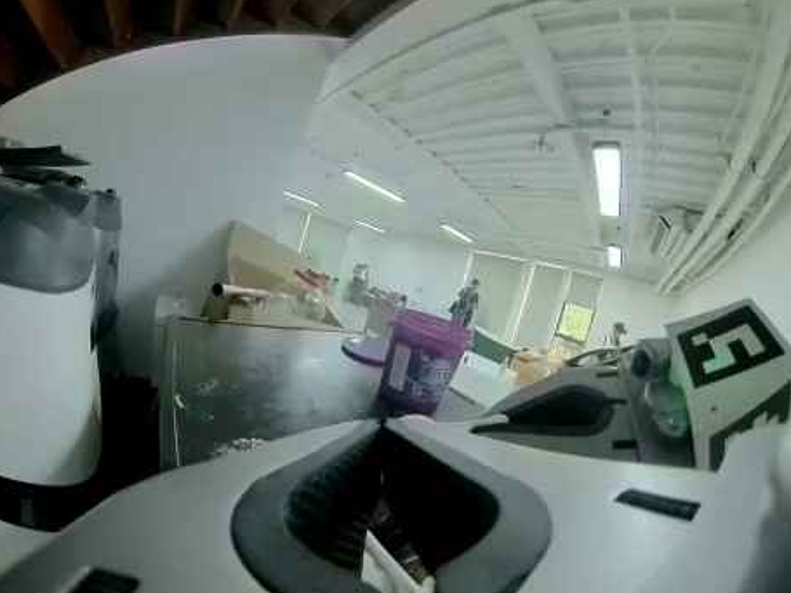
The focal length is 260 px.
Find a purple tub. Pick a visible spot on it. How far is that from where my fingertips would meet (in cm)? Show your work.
Where the fingertips would meet: at (396, 415), depth ≈ 11.0 cm
Purple tub: at (425, 359), depth ≈ 45.3 cm
Ahead = object depth - fingertip depth = 45.3 - 11.0 = 34.3 cm
Right of the fingertips ≈ 7.4 cm
Down from the fingertips ≈ 6.1 cm
Distance = √(ahead² + right² + down²) = √(34.3² + 7.4² + 6.1²) = 35.6 cm
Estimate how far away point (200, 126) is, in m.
1.061
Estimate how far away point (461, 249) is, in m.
4.726
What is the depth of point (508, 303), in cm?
454.8
